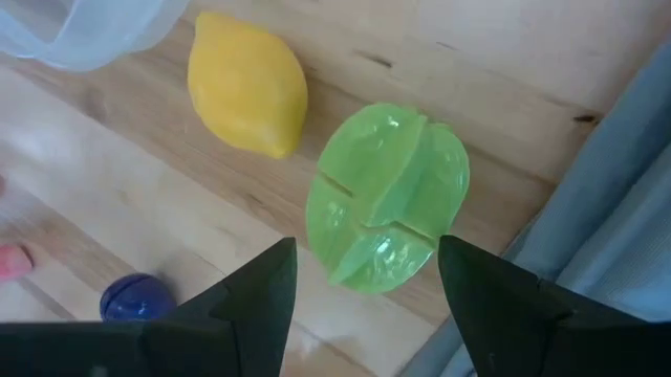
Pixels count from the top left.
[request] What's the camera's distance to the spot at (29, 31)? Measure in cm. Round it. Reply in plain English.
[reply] The range from the camera to the spot at (29, 31) is 14 centimeters.
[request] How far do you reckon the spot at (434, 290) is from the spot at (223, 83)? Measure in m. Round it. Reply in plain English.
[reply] The spot at (434, 290) and the spot at (223, 83) sit about 0.12 meters from each other.
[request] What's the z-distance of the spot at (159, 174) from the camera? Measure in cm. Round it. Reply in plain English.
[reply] In this image, the depth of the spot at (159, 174) is roughly 20 centimeters.
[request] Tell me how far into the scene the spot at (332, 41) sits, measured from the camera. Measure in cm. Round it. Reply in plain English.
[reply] The depth of the spot at (332, 41) is 14 centimeters.
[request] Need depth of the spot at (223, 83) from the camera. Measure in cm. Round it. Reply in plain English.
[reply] From the viewpoint of this photo, the spot at (223, 83) is 12 centimeters away.
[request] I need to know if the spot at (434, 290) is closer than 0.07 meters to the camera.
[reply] No.
